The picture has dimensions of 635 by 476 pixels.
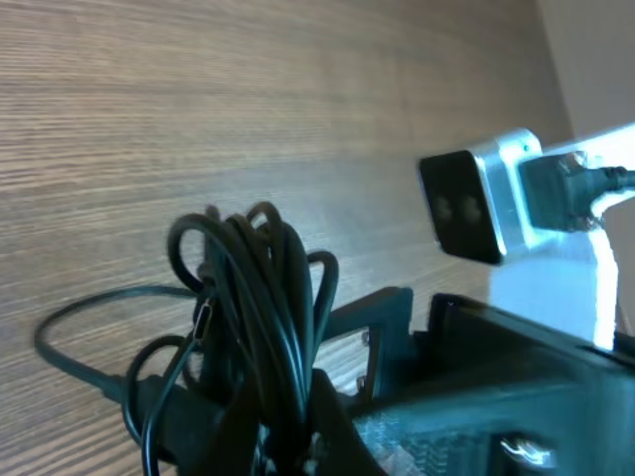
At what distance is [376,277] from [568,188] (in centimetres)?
24.5

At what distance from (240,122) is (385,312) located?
0.622 feet

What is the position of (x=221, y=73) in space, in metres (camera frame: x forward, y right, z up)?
(0.302, -0.069, 0.118)

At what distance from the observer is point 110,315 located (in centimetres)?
22.7

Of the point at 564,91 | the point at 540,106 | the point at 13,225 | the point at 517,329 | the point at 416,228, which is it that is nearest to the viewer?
the point at 517,329

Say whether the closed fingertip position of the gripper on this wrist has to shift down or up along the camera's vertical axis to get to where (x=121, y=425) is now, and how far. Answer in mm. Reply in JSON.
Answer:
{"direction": "down", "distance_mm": 66}

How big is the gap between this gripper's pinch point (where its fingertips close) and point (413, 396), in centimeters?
3.5

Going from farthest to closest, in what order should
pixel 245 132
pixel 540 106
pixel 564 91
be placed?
1. pixel 564 91
2. pixel 540 106
3. pixel 245 132

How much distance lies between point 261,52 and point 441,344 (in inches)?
10.31

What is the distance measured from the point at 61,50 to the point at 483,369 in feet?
0.862

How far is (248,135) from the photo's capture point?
1.012 feet

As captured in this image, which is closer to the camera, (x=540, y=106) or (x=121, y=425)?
(x=121, y=425)

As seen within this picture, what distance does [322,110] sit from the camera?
363mm

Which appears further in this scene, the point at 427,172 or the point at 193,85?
the point at 193,85

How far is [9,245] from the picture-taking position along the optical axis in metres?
0.201

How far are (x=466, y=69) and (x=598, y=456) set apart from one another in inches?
20.60

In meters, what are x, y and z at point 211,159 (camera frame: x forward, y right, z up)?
(0.285, -0.072, 0.053)

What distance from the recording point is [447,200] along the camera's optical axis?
0.538ft

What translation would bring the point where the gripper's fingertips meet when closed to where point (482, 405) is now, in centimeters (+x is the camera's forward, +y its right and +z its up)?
(1.1, 4.7, -0.7)

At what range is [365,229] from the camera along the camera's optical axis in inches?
14.69

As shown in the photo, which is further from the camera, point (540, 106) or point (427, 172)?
point (540, 106)

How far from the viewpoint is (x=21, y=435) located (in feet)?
0.630

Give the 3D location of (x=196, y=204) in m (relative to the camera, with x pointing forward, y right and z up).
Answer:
(0.272, -0.078, 0.022)

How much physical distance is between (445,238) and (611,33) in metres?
0.745

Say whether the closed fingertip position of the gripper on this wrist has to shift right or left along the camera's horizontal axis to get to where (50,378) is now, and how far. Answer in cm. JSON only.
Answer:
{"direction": "left", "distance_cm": 12.5}

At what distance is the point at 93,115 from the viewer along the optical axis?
0.782ft

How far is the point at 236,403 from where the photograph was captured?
73 mm
